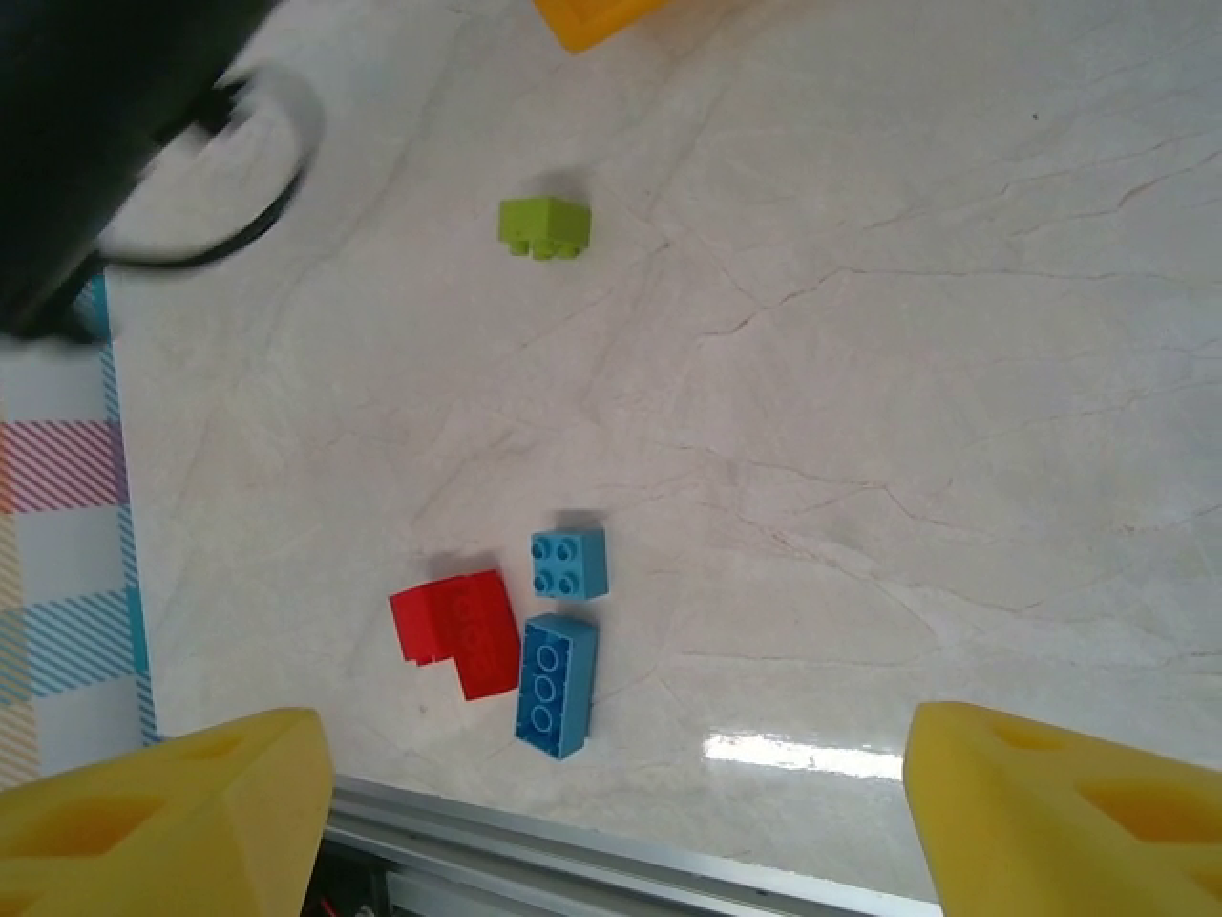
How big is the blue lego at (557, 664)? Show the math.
Physical size ≈ 6.9 cm
Edge pixels: (549, 752), (562, 617)
Apparent size = √((562 - 549)² + (752 - 617)²) = 136 px
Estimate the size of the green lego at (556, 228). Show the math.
Physical size ≈ 4.3 cm
Edge pixels: (499, 228), (589, 228)
Apparent size = 589 - 499 = 90 px
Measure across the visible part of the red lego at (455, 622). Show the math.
Physical size ≈ 6.4 cm
Edge pixels: (445, 580), (474, 697)
Apparent size = √((474 - 445)² + (697 - 580)²) = 121 px
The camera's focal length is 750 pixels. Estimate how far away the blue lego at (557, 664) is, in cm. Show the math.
Distance from the camera = focal length × physical size / apparent size = 750 × 6.9 / 136 = 38.1 cm
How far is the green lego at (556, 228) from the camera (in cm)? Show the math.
Distance from the camera = focal length × physical size / apparent size = 750 × 4.3 / 90 = 35.8 cm
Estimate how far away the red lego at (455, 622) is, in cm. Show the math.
Distance from the camera = focal length × physical size / apparent size = 750 × 6.4 / 121 = 39.7 cm
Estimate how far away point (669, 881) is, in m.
0.360
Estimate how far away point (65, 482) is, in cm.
73.4
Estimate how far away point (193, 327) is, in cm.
61.8
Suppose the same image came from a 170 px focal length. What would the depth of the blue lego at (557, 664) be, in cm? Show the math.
Distance from the camera = focal length × physical size / apparent size = 170 × 6.9 / 136 = 8.6 cm
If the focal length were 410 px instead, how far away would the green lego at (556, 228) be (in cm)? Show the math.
Distance from the camera = focal length × physical size / apparent size = 410 × 4.3 / 90 = 19.6 cm
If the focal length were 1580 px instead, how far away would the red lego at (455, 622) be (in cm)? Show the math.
Distance from the camera = focal length × physical size / apparent size = 1580 × 6.4 / 121 = 83.6 cm
